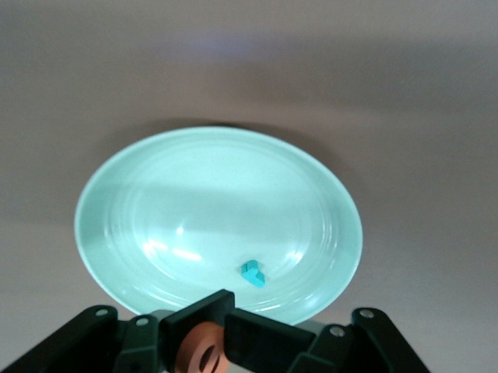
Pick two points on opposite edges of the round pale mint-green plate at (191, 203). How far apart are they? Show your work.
Real span ~ 18.6 cm
Edge pixels: (75, 213), (361, 232)
Apparent span = sqrt((361 - 75)**2 + (232 - 213)**2) = 287 px
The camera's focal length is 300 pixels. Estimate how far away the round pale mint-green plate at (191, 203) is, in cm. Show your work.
Depth = focal length * real span / apparent span = 300 * 18.6 / 287 = 19.4 cm
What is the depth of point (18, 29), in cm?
15.9
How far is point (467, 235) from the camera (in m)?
0.232
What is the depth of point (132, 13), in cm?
15.4
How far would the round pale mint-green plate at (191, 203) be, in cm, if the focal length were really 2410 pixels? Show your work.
Depth = focal length * real span / apparent span = 2410 * 18.6 / 287 = 156.2 cm
